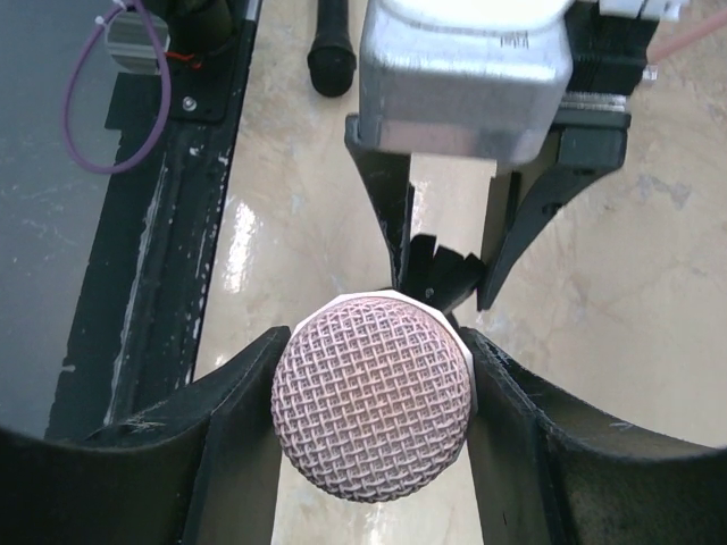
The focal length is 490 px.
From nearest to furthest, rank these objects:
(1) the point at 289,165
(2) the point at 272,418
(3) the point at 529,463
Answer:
(3) the point at 529,463, (2) the point at 272,418, (1) the point at 289,165

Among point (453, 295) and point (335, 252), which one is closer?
point (453, 295)

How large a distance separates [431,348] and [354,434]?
2.6 centimetres

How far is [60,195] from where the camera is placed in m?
0.479

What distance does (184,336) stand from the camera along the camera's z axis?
44.9 centimetres

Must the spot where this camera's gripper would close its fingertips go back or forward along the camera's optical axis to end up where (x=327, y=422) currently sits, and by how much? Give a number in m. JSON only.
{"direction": "back", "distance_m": 0.038}

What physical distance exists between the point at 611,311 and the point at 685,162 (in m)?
0.187

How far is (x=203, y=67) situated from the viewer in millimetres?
515

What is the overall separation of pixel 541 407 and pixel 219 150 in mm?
472

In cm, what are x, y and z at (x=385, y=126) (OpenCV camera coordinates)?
(0.5, -3.1, 10.6)

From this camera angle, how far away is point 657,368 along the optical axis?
17.45 inches

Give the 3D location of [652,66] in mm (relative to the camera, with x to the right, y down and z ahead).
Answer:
(310, -221, 515)

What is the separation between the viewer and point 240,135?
1.663 ft

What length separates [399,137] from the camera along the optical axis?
0.109 meters

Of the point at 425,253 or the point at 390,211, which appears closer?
the point at 390,211

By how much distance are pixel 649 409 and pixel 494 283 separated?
1.021 feet

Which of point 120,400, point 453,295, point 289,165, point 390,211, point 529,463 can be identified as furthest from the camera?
point 289,165

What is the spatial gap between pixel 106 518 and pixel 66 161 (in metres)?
0.526

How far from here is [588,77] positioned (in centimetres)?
10.7

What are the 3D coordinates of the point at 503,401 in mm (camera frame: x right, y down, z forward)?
(28, 25, 96)

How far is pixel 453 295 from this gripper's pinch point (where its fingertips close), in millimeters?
92

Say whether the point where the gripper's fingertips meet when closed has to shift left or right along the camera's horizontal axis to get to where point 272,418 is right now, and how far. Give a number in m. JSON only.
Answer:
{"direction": "left", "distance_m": 0.024}

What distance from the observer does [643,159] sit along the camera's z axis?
50.1cm

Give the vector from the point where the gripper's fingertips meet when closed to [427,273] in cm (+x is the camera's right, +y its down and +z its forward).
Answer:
(2.7, -2.8, 8.6)

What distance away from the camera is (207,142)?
19.69 inches

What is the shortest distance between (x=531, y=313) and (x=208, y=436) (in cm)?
42.2

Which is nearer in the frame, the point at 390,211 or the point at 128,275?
the point at 390,211
